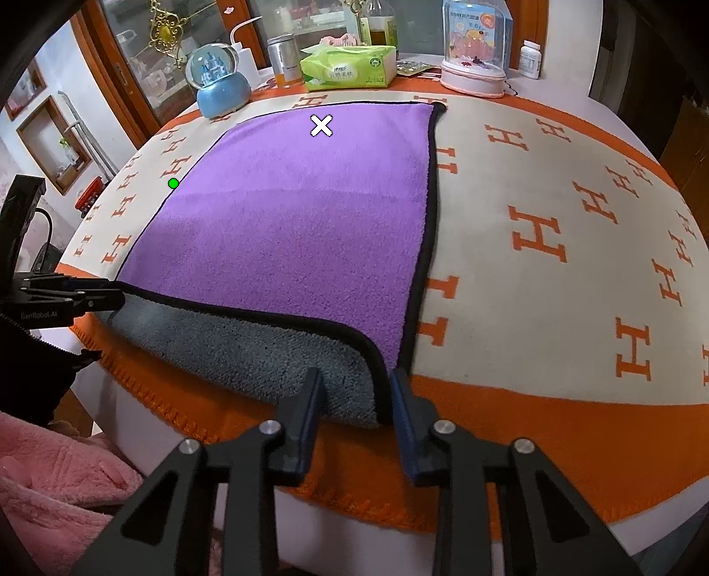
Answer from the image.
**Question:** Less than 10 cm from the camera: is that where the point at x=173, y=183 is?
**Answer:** Nope

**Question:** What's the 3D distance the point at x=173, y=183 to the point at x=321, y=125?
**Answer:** Approximately 20.8 cm

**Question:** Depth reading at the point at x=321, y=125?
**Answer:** Approximately 25.6 cm

